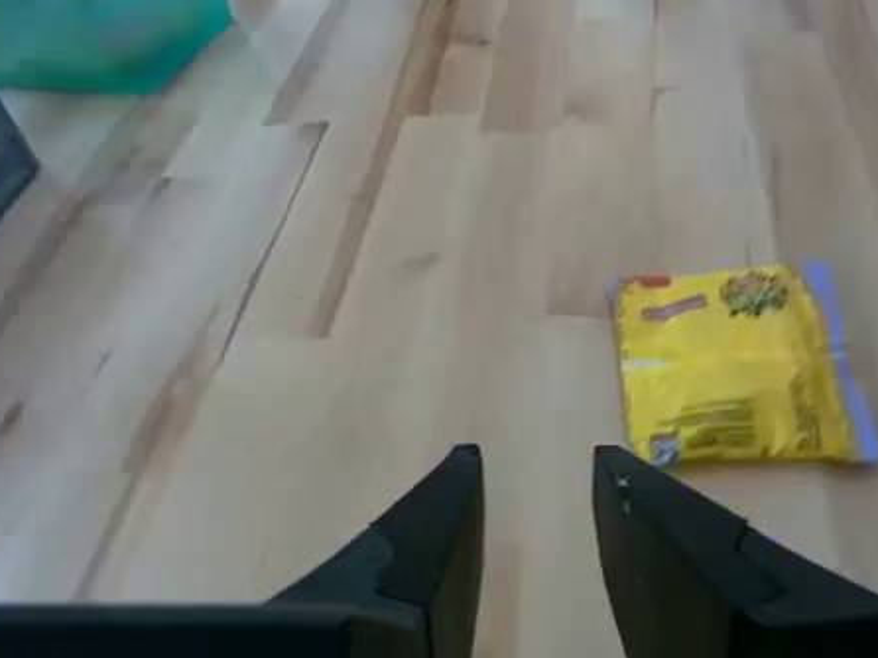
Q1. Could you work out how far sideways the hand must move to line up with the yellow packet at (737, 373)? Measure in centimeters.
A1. That's 7 cm right.

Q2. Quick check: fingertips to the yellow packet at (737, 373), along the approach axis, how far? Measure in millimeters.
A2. 94 mm more.

